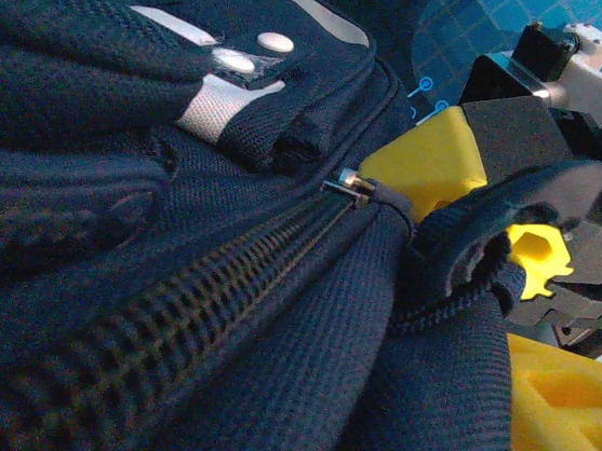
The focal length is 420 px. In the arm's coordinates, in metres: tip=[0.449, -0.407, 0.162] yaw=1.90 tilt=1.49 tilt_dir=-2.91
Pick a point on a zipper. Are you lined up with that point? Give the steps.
Zipper: pixel (164, 343)
Going straight down, the gripper lands at: (351, 345)
Error right in the picture ≈ -0.044 m
Error up in the picture ≈ -0.028 m
Picture right, in the arm's axes = (cos(yaw), sin(yaw)) = (cos(1.90), sin(1.90)) = (-0.323, 0.946)
Picture up, in the arm's axes = (-sin(yaw), cos(yaw)) = (-0.946, -0.323)
Move = error right × picture right + error up × picture up = -0.044 × (-0.323, 0.946) + (-0.028) × (-0.946, -0.323) = (0.041, -0.033) m
Target = tip + move = (0.449, -0.407) + (0.041, -0.033) = (0.490, -0.440) m
Length of the move = √(0.041² + (-0.033)²) = 0.053 m
Lined up (within 0.02 m)? 0.053 ≥ 0.02, so no
